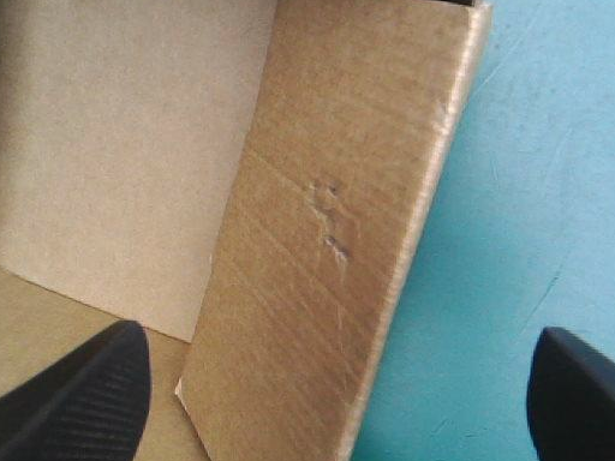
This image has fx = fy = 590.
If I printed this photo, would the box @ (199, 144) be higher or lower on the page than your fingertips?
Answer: In the photo, the box @ (199, 144) appears higher than the fingertips.
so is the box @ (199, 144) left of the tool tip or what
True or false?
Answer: true
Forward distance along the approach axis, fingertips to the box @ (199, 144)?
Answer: Something like 7 in.
